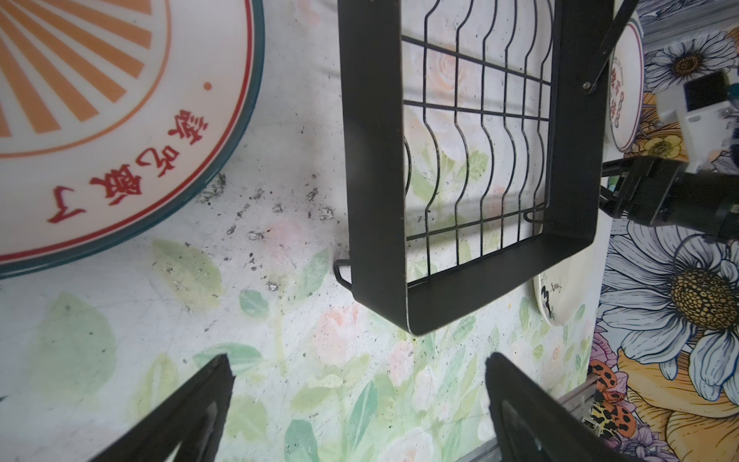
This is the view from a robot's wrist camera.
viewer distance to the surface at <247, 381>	16 cm
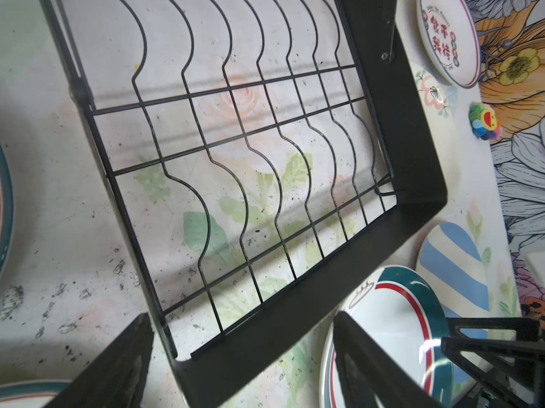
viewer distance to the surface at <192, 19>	18 cm
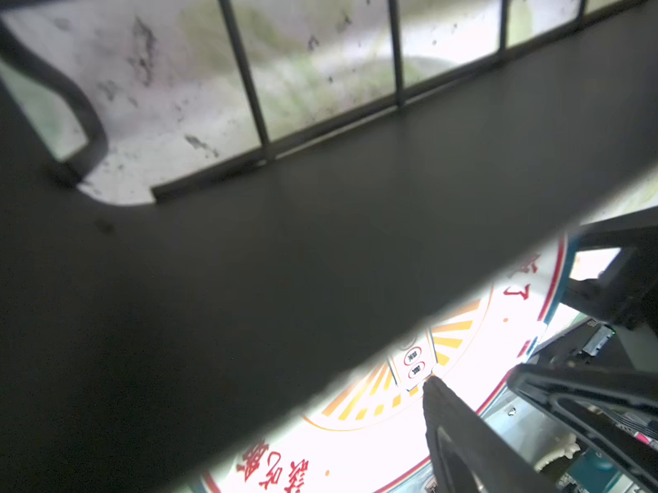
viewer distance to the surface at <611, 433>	12 cm
